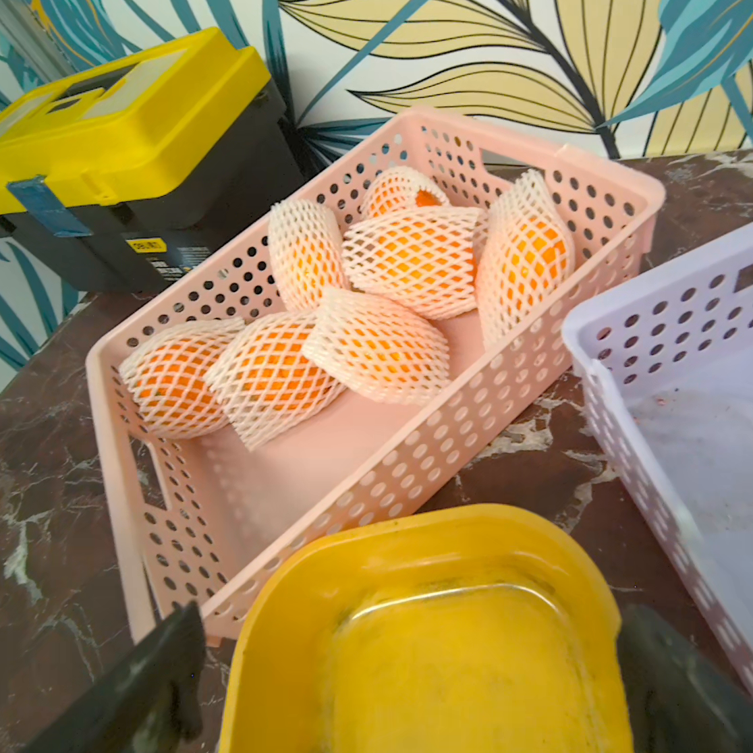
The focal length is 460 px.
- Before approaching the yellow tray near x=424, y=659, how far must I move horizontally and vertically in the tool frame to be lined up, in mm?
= right 8 and down 141
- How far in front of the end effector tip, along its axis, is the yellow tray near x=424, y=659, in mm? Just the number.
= 86
